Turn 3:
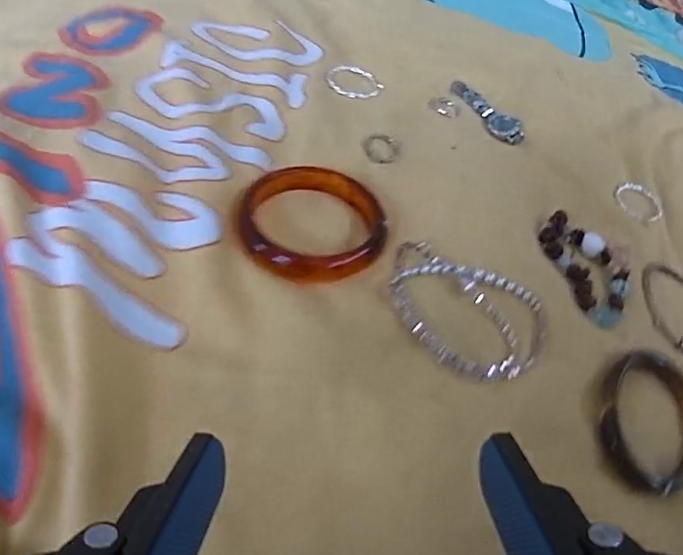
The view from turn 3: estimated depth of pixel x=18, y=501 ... 14.0 centimeters
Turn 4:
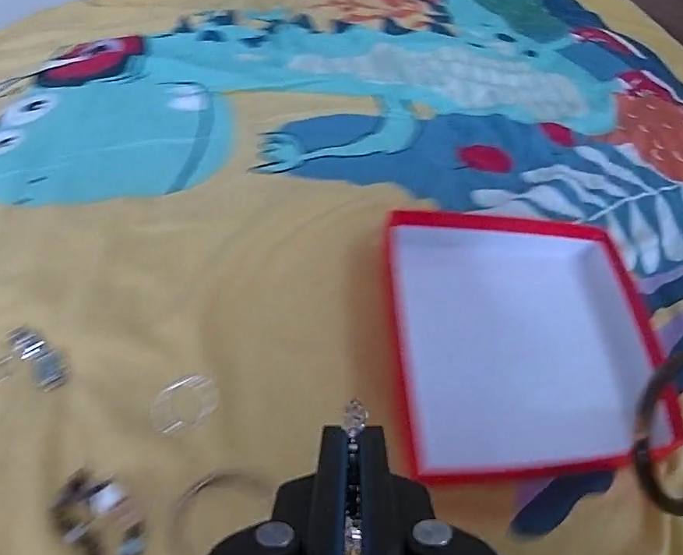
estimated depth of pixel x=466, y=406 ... 30.2 centimeters
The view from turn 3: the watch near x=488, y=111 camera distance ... 32.7 centimeters
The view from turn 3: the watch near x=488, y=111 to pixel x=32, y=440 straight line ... 34.3 centimeters
